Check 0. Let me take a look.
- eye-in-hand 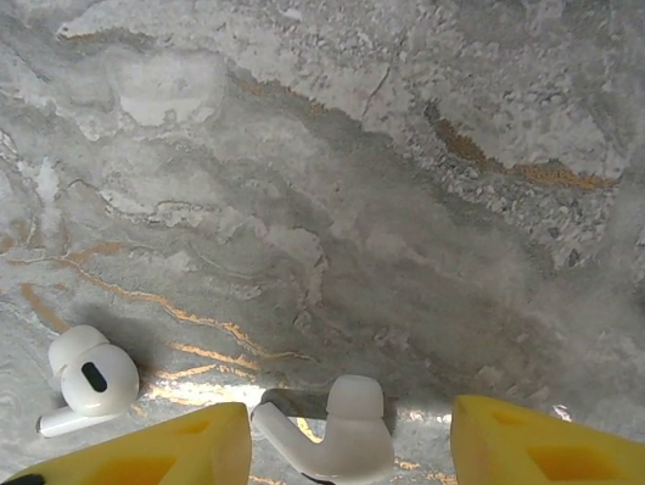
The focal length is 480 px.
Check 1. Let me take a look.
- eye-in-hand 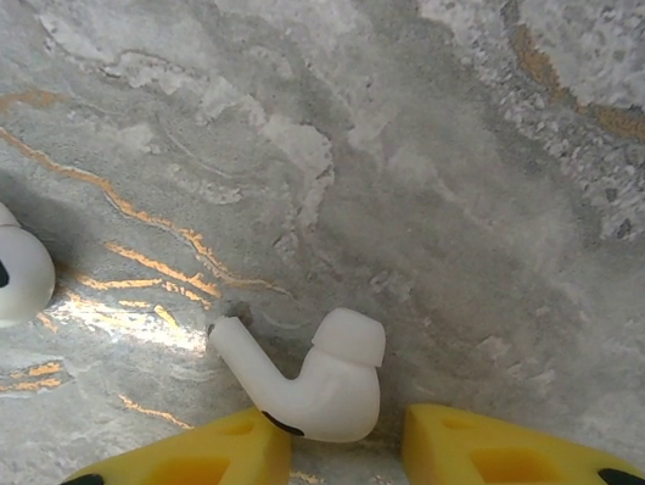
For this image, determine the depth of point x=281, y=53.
3.0 inches
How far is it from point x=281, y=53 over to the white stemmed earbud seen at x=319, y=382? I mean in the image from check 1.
2.1 inches
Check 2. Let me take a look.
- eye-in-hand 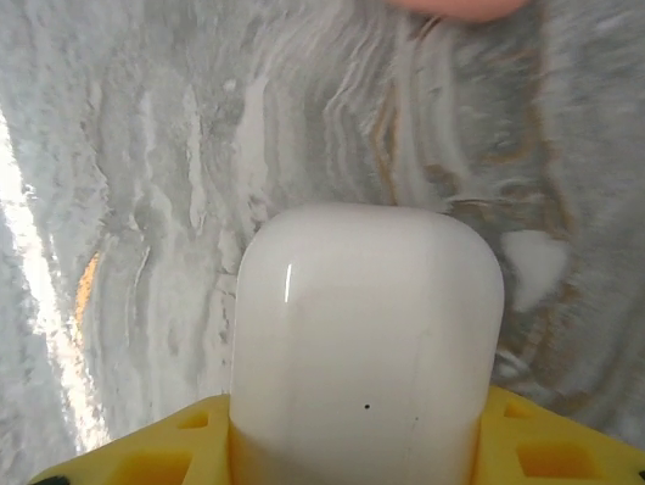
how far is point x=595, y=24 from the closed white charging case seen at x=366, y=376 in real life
4.3 inches
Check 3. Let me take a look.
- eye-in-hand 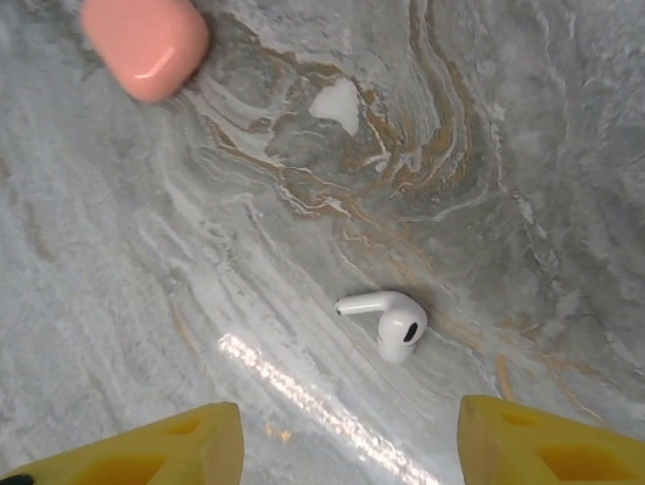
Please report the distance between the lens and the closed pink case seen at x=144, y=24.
7.5 inches
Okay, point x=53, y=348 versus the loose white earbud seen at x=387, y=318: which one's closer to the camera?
the loose white earbud seen at x=387, y=318
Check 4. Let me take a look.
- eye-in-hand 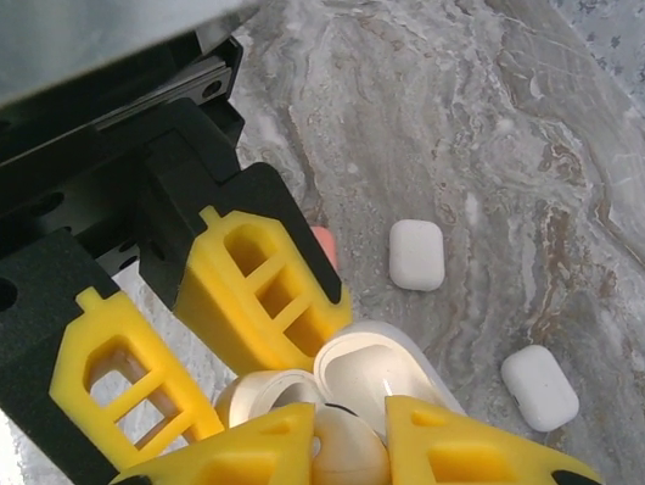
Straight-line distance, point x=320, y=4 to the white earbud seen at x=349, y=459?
20.4 inches
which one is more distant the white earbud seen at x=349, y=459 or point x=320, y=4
point x=320, y=4
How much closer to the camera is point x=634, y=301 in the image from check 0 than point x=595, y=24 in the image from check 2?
1.0 inches
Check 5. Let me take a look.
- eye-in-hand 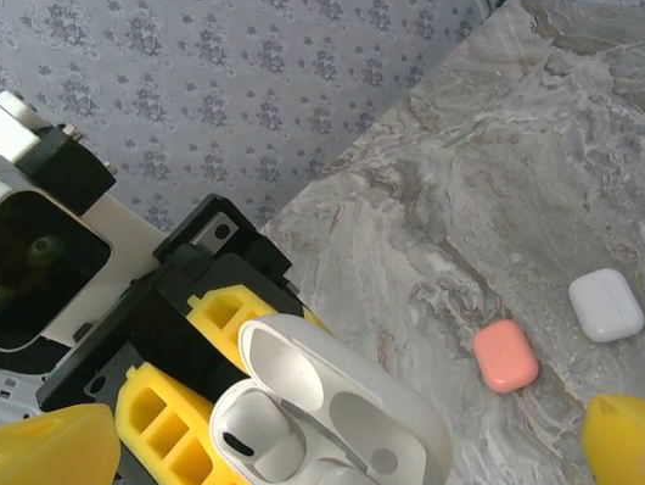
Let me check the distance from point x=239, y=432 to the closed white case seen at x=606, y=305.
13.7 inches
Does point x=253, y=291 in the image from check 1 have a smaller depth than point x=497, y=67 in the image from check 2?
yes
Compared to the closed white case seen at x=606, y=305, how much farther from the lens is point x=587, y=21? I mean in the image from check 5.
9.1 inches
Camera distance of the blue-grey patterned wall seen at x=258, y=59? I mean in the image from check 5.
27.2 inches
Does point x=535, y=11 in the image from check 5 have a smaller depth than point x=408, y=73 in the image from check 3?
no
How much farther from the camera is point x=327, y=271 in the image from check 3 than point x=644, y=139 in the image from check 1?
4.0 inches
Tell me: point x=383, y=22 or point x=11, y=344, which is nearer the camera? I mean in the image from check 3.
point x=383, y=22
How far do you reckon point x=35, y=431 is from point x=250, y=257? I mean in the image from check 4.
2.1 inches
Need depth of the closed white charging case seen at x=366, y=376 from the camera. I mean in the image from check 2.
2.8 inches
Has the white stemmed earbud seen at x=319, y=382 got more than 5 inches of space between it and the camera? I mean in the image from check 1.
no
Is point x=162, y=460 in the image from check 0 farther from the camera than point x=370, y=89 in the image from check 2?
no
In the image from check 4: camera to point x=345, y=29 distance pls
19.6 inches
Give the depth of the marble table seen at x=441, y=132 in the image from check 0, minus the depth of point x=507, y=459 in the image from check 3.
1.1 inches
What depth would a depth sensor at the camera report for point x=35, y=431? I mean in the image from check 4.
3.2 inches
